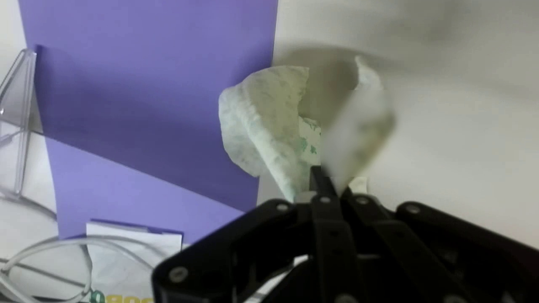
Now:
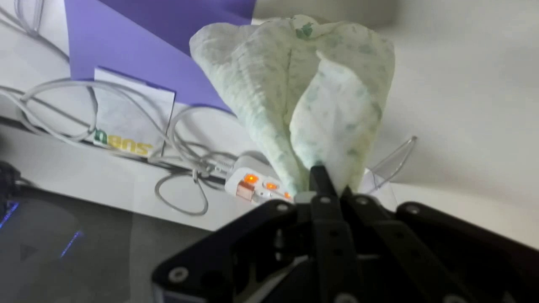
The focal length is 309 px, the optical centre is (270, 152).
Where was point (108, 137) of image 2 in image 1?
[106, 298]
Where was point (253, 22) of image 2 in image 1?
hidden
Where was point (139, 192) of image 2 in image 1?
out of view
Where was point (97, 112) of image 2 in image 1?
[92, 270]
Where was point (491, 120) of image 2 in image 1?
out of view
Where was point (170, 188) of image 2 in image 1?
out of view
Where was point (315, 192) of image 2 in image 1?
on the gripper
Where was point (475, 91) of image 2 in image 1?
out of view
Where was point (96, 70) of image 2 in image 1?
[87, 224]
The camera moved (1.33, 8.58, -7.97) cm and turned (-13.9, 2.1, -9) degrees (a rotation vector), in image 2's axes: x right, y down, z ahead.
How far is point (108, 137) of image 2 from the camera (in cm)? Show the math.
In image 1: (106, 298)
Lens distortion: small
With the camera's turn undone = (106, 298) rotated by (13.9, -2.1, 9) degrees = (89, 190)
Disparity in y = 190 - 137 = 53 px
Pixels from centre = 190 - 152 = 38 px
Depth = (focal length × move down - pixels from centre × move ahead) / disparity = (309 × 8.58 - 38 × (-7.97)) / 53 = (2651.22 - (-302.86)) / 53 = 2954.08 / 53 = 55.7 cm
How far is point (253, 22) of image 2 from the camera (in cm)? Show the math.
In image 1: hidden, so can't triangulate
Estimated depth ≈ 44.1 cm
